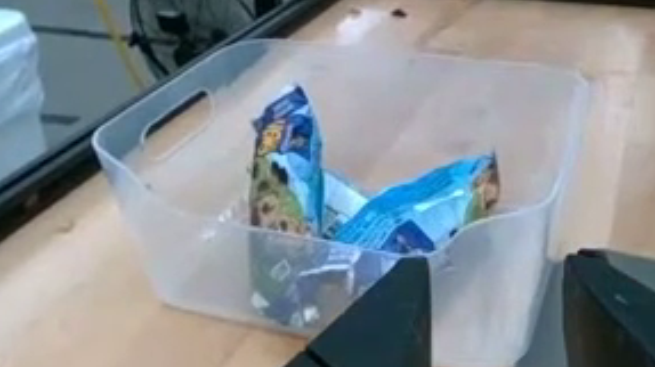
Depth-wise, the point at x=176, y=21 or the point at x=437, y=117: which comes first?

Going with the point at x=437, y=117.

Distance from camera to the point at x=354, y=149 minus distance to the point at x=558, y=283: what is it?

Estimated 118 mm.

What's the additional depth of the point at x=576, y=44 compared with the point at x=414, y=167?

178 mm, approximately.

The point at x=149, y=53 is how far from the camera?

About 2401 mm from the camera.

Measure the straight-line distance from the point at x=558, y=283 to the point at x=437, y=117.

About 129 mm apart.

